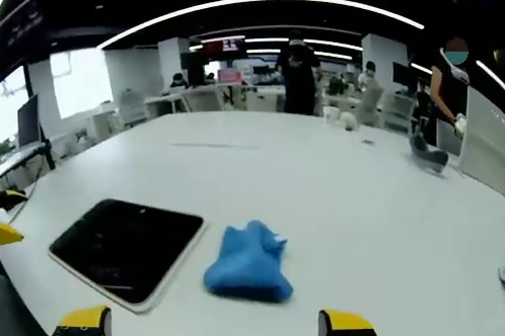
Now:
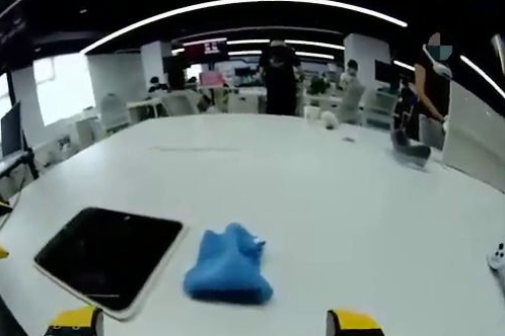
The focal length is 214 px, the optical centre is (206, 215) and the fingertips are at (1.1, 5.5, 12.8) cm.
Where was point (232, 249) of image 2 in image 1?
[253, 246]
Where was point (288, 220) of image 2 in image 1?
[308, 219]
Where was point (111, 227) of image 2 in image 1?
[129, 219]
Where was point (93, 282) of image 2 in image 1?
[109, 275]
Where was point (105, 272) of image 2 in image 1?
[122, 265]
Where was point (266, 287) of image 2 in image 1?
[285, 286]
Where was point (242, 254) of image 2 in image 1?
[263, 252]
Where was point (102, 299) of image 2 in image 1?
[119, 290]
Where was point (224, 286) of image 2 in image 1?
[244, 283]
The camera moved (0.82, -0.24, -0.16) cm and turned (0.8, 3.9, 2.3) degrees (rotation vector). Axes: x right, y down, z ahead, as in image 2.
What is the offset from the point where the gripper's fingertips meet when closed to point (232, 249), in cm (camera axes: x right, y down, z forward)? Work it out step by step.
Match in image 1: (253, 246)
Lens distortion: small
Corrected for the turn = (253, 246) rotated by (-0.8, -3.9, -2.3) degrees = (239, 247)
Parallax in x = 239 - 232 = 7 px, too small to triangulate
Depth: about 21.7 cm
Right of the camera = (x - centre x) * depth / focal length = (232 - 206) * 21.7 / 214 = 2.6 cm
Down from the camera = (y - centre y) * depth / focal length = (249 - 215) * 21.7 / 214 = 3.4 cm
From the fingertips = (right, down, depth) - fingertips = (2.6, 3.4, 21.7) - (1.1, 5.5, 12.8) = (1.5, -2.1, 8.9) cm
If I closed now, would that point be between the fingertips? no
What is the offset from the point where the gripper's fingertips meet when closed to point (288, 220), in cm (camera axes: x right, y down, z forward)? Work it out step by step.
Match in image 1: (308, 219)
Lens distortion: small
Corrected for the turn = (308, 219) rotated by (-0.8, -3.9, -2.3) degrees = (291, 218)
Parallax in x = 291 - 288 = 3 px, too small to triangulate
Depth: about 29.9 cm
Right of the camera: about 12.1 cm
Down from the camera: about 0.6 cm
From the fingertips = (right, down, depth) - fingertips = (12.1, 0.6, 29.9) - (1.1, 5.5, 12.8) = (11.0, -4.9, 17.1) cm
If I closed now, would that point be between the fingertips? no
